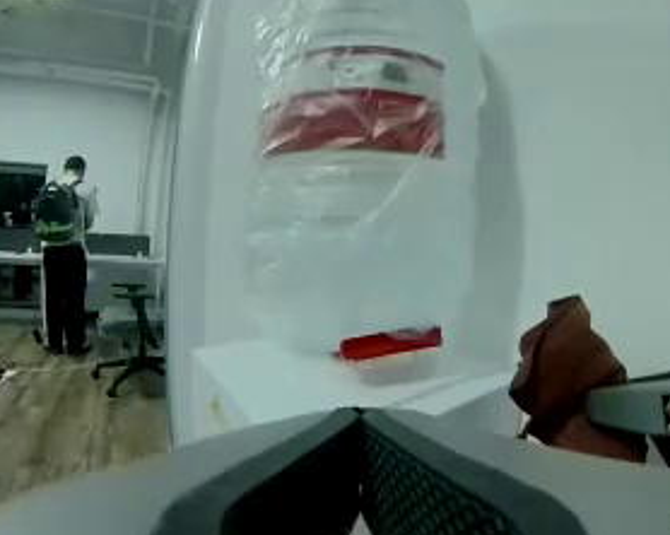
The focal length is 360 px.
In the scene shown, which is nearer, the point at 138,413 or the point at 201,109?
the point at 201,109

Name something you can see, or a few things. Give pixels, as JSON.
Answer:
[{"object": "doorway", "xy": [68, 107]}]

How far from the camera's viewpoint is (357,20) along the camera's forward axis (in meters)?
0.285

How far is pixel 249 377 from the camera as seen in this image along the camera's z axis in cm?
35.8

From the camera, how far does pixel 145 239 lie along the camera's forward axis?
377.0 cm

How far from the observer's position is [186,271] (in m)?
0.859

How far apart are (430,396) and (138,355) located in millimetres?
2507

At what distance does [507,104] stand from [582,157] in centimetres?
12.4

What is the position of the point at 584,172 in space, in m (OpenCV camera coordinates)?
(0.254, -0.095, 0.317)

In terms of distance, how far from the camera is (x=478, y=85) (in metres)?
0.359

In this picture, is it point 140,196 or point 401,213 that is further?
point 140,196

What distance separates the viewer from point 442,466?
0.245 feet

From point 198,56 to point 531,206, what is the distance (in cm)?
87.0

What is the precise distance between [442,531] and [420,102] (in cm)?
31.1

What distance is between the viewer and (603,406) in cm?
22.0

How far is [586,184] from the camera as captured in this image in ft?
1.034

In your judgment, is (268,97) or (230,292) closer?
(268,97)

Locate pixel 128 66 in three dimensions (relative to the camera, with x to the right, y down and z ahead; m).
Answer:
(-2.350, -2.208, 3.478)
